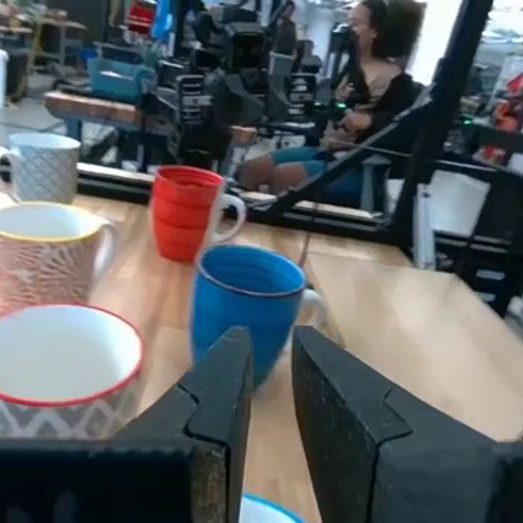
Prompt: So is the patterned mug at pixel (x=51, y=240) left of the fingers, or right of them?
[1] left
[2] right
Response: [1] left

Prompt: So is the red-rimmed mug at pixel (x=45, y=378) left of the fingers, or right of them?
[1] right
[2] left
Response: [2] left

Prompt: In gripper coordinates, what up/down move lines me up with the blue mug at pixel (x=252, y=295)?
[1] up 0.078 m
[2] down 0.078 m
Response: [2] down 0.078 m

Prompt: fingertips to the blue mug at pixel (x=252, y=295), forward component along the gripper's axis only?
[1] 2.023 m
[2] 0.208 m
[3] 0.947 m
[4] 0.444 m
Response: [2] 0.208 m

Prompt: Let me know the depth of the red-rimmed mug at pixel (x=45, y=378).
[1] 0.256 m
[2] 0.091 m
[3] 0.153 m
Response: [1] 0.256 m

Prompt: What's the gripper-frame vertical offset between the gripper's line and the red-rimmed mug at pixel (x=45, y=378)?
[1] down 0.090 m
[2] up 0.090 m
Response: [1] down 0.090 m

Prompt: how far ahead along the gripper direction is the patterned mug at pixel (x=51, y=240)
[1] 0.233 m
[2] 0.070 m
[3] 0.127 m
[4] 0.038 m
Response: [1] 0.233 m

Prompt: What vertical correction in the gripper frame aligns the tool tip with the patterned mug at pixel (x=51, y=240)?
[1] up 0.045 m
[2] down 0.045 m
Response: [2] down 0.045 m

